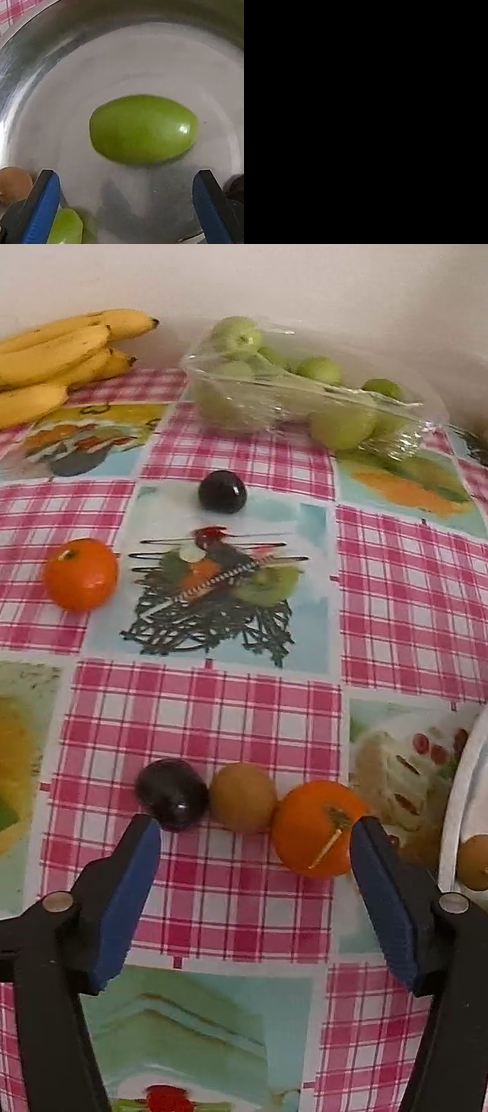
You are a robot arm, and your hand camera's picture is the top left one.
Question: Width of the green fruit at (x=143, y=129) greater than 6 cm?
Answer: No.

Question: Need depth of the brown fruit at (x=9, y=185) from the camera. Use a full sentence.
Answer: Seen from the camera, the brown fruit at (x=9, y=185) lies at a depth of 15.2 cm.

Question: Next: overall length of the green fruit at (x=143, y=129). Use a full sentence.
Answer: Physically, the green fruit at (x=143, y=129) is about 5.7 cm in length.

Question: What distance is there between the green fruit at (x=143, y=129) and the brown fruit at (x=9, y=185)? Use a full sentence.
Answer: In the real scene, the green fruit at (x=143, y=129) and the brown fruit at (x=9, y=185) are separated by 8.7 cm, point to point.

